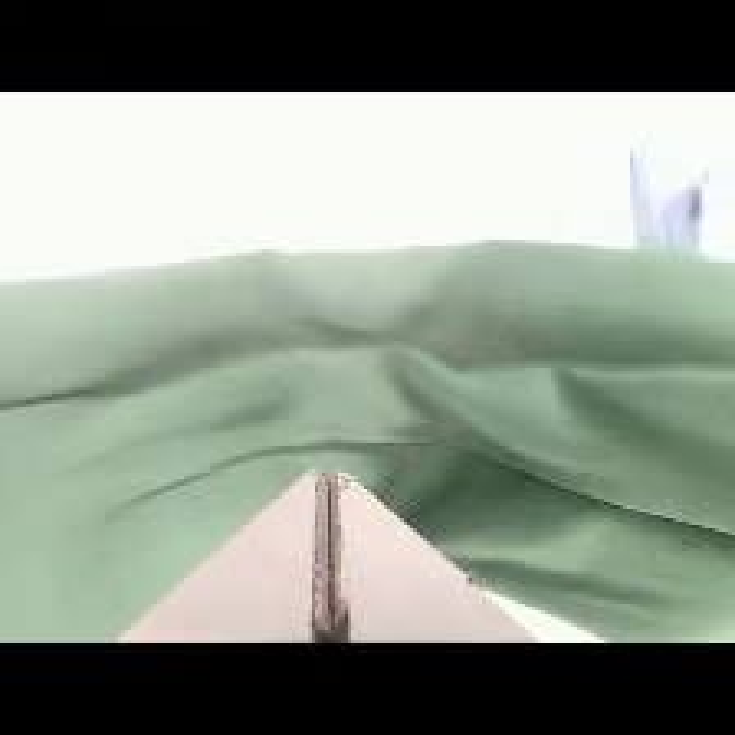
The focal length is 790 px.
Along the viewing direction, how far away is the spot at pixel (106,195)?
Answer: About 284 millimetres.
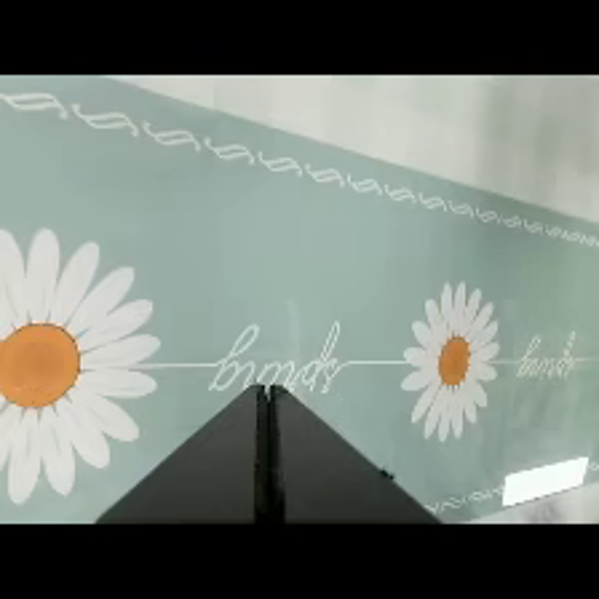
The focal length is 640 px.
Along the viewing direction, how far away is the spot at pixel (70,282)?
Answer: About 291 millimetres.
